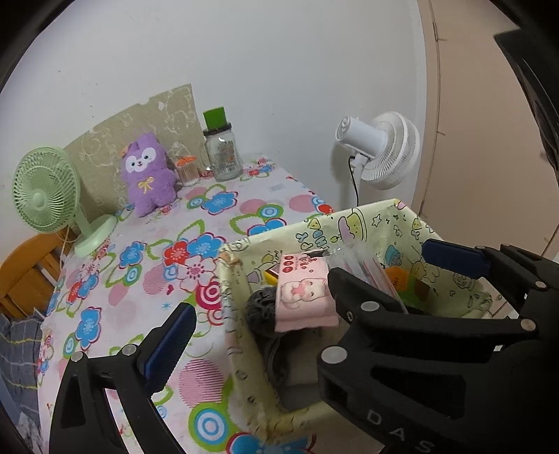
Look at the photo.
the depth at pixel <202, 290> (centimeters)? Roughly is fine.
28 cm.

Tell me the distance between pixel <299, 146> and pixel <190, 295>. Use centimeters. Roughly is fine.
62 cm.

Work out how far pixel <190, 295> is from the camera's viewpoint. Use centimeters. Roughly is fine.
27 cm.

